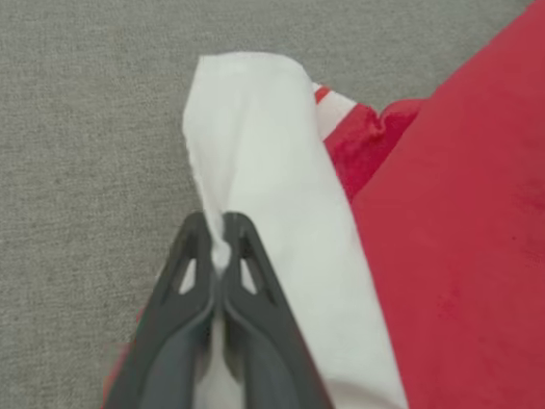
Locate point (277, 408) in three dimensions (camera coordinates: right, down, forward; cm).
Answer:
(0.0, 2.6, 6.6)

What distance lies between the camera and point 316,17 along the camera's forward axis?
0.881 feet

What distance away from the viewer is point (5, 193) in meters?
0.169

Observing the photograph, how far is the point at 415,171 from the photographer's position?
160 millimetres

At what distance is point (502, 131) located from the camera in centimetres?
17.8

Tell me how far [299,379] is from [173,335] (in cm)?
1.9

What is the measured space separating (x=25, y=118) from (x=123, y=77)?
0.046 meters

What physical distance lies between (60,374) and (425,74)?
0.199 metres

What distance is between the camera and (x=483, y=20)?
0.286m

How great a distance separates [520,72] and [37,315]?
18.6 cm

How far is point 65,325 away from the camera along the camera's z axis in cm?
14.4

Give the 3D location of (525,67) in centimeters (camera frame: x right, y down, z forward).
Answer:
(9.1, -5.0, 19.7)

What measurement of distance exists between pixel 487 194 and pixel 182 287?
0.107 metres

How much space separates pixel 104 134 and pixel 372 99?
0.378ft

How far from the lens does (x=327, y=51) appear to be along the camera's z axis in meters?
0.247

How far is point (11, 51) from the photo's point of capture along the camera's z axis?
0.722ft

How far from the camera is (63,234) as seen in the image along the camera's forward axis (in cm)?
16.2

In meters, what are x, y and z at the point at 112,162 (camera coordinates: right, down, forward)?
(-0.060, -0.016, 0.184)
